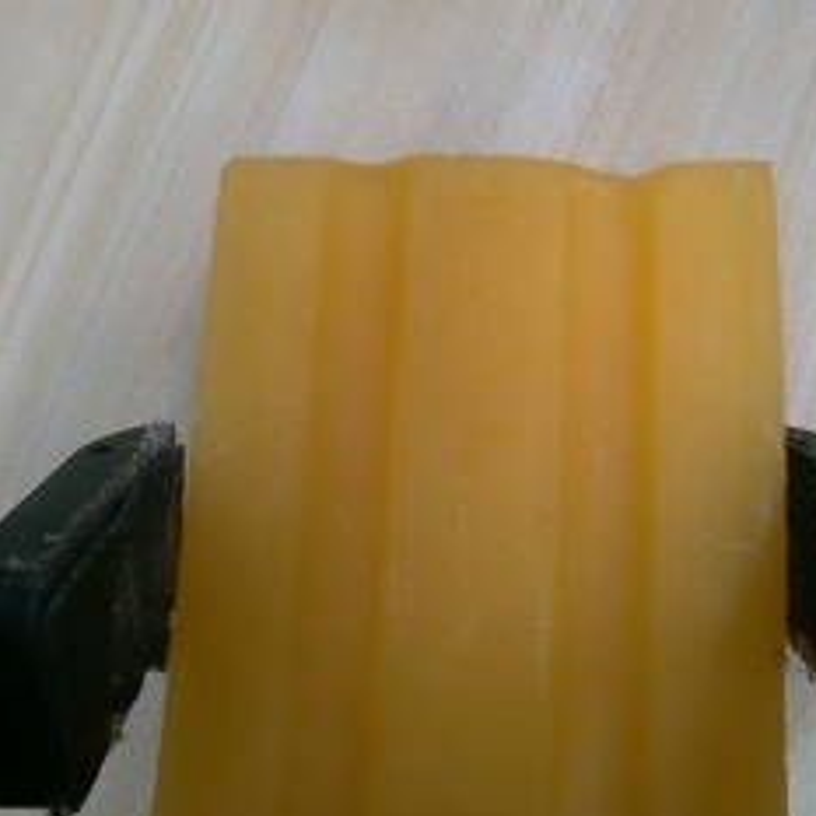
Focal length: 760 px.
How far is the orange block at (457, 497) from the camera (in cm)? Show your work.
True size: about 6.4 cm
Edge pixels: (187, 497), (782, 497)
Size in pixels = 782 - 187 = 595 px
Distance = focal length * true size / size in pixels = 760 * 6.4 / 595 = 8.2 cm
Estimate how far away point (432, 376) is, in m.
0.08
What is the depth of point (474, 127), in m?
0.13
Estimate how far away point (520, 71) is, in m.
0.13
